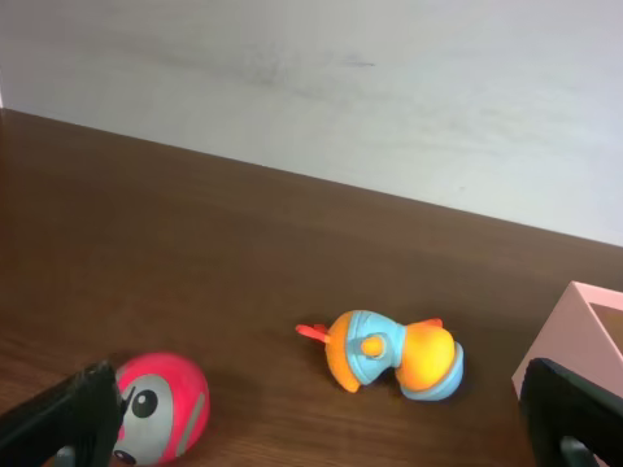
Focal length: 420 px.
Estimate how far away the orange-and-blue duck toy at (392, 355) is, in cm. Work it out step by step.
Actual size: about 9.6 cm
Edge pixels: (326, 348), (462, 363)
Size in the image = sqrt((462 - 326)^2 + (363 - 348)^2) = 137 px
Distance from the camera = focal length * actual size / size in the image = 420 * 9.6 / 137 = 29.4 cm
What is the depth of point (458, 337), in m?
0.376
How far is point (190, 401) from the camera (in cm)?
22.0
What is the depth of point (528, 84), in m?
0.528
